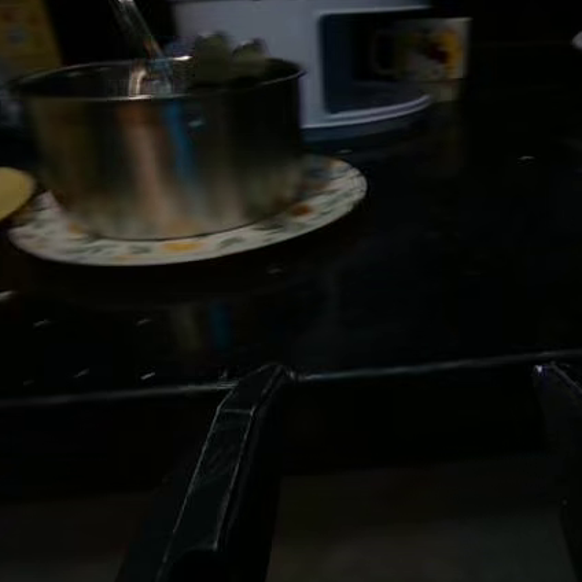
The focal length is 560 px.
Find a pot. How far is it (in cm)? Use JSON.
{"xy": [158, 148], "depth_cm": 25.9}
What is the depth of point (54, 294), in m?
0.252
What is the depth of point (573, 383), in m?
0.094
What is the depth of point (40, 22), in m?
0.547
